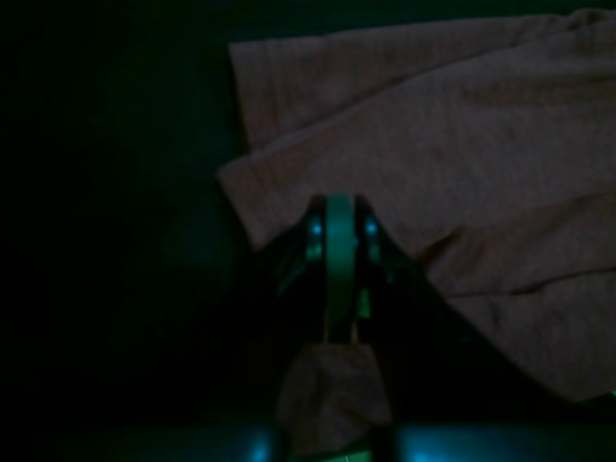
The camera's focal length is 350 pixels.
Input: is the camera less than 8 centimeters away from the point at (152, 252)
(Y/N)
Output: N
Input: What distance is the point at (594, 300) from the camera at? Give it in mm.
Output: Close to 175 millimeters.
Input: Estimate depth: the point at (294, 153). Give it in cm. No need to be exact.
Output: Depth: 15 centimeters.
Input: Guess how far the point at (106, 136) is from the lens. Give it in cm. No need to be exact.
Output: It's about 16 centimeters away.
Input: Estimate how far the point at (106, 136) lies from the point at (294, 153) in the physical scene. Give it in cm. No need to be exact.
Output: Somewhere around 8 centimeters.
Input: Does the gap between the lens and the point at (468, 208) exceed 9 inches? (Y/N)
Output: N
